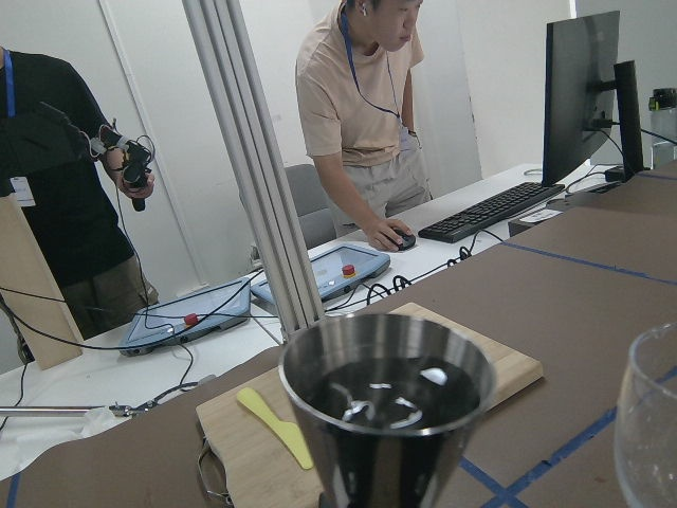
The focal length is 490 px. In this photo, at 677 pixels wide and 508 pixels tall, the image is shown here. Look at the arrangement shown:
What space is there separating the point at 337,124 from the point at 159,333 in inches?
31.30

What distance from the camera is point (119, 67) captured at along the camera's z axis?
2.257 metres

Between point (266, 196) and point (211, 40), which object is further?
point (266, 196)

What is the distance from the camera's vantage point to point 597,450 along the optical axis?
413mm

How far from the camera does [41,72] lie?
141.8 cm

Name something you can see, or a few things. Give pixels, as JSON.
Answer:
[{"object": "wine", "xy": [387, 389]}, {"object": "jigger", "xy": [387, 424]}]

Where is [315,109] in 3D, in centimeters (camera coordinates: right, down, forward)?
(-6.8, -43.1, 144.1)

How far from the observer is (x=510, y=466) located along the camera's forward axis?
420 millimetres

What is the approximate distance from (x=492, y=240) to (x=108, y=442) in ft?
2.965

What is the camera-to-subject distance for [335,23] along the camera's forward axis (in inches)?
54.64

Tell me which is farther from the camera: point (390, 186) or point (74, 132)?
point (390, 186)

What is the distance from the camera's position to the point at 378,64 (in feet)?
4.799

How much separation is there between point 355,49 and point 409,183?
1.909 feet

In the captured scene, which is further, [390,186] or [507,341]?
[390,186]

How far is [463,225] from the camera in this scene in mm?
1285

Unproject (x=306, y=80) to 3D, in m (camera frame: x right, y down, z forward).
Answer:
(-0.095, -0.509, 1.425)

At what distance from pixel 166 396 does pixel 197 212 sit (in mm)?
1783

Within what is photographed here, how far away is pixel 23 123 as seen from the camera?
3.393 ft
